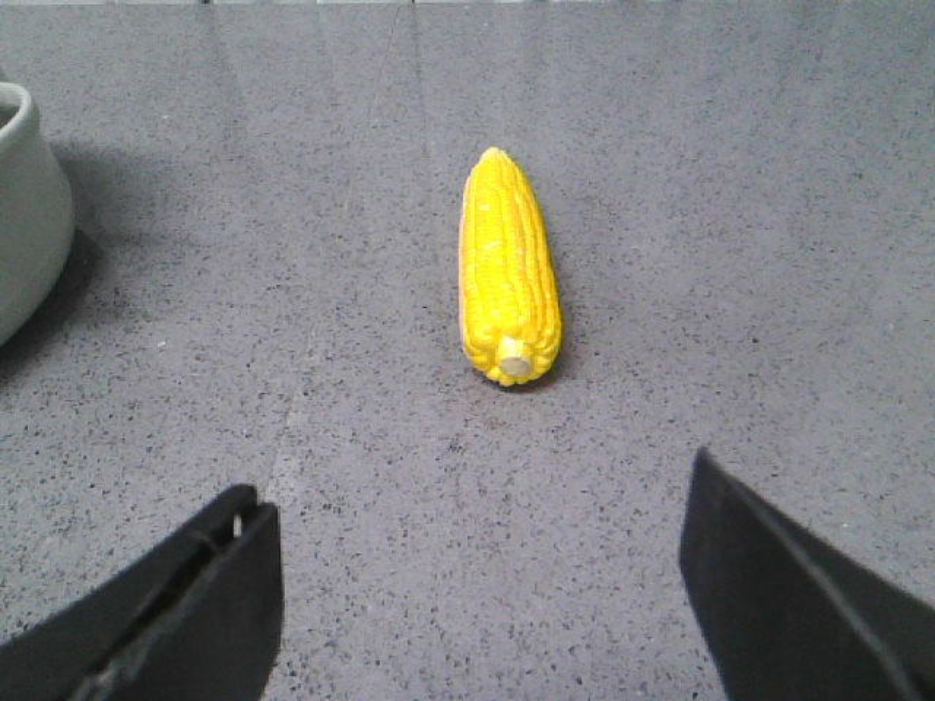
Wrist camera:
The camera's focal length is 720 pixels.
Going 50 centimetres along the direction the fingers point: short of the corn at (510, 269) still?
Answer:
No
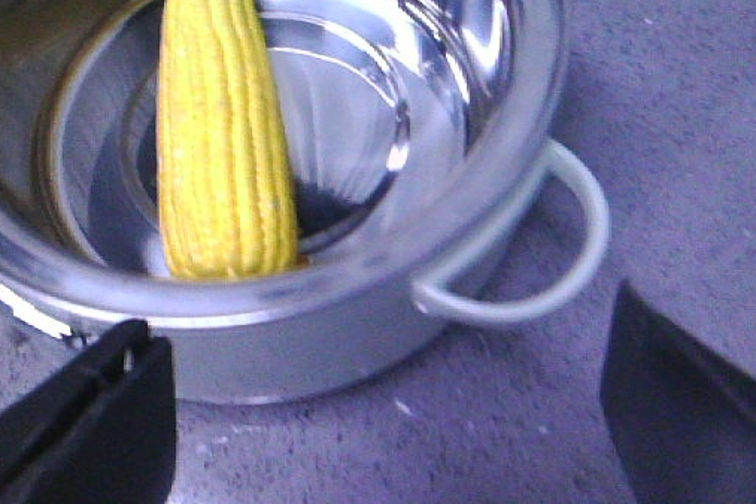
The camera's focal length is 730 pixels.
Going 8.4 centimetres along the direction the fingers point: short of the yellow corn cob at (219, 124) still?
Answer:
Yes
